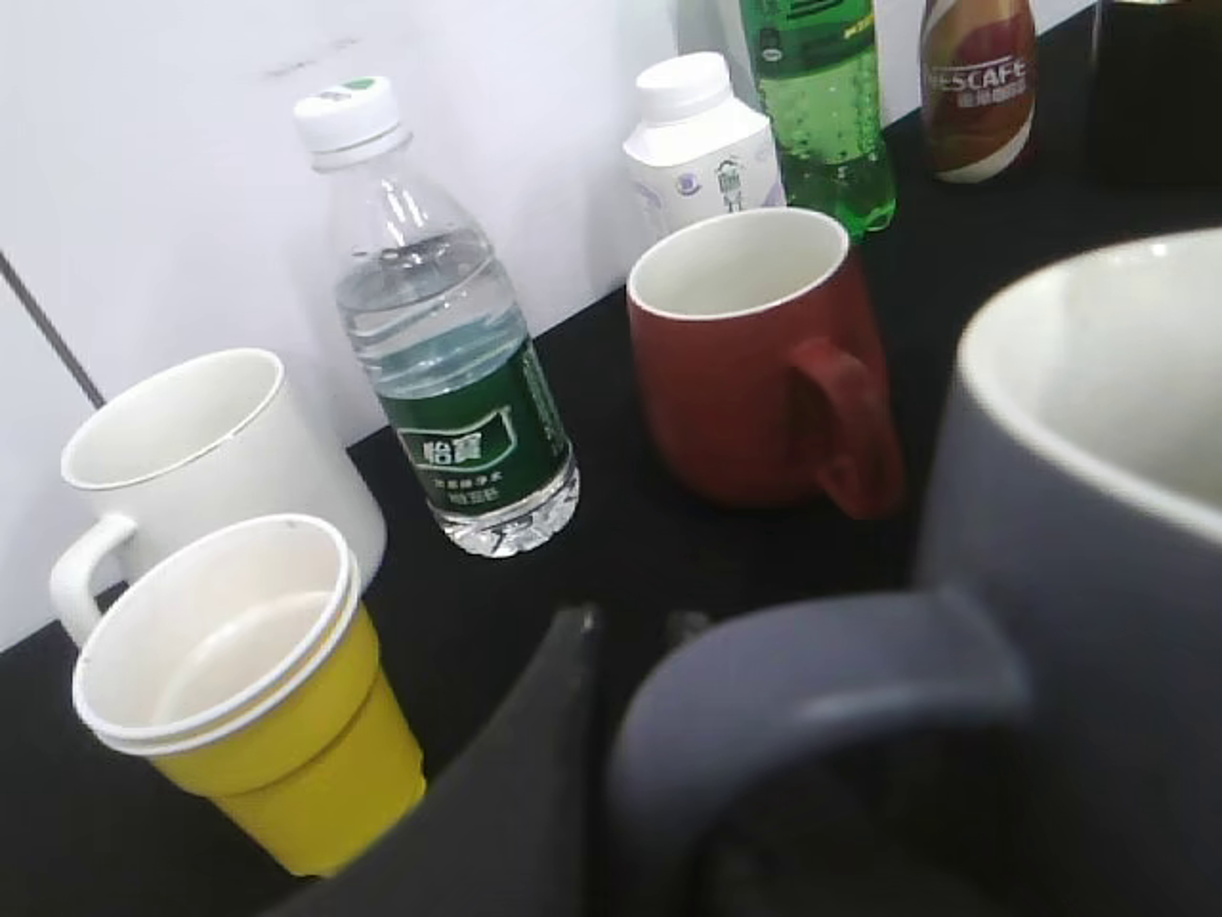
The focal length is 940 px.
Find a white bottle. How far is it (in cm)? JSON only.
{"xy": [705, 146], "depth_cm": 38.6}
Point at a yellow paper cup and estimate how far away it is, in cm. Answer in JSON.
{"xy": [258, 738], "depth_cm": 21.3}
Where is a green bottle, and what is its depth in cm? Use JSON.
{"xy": [820, 96], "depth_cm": 44.4}
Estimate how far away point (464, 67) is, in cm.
41.7
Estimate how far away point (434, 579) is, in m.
0.34
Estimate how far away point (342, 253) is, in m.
0.29
